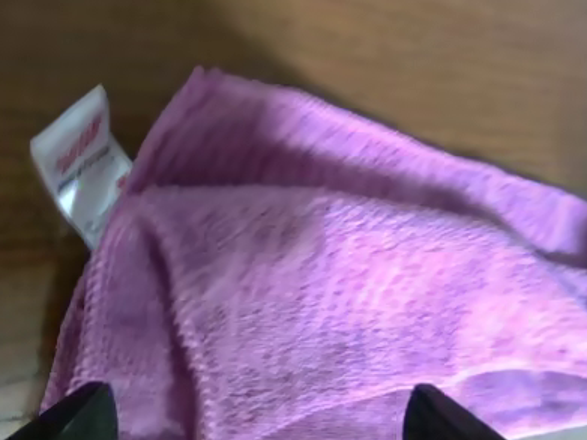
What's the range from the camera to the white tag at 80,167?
around 123 millimeters
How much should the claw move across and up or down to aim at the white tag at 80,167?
44 millimeters left, then 34 millimeters up
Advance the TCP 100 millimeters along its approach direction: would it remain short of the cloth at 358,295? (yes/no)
no
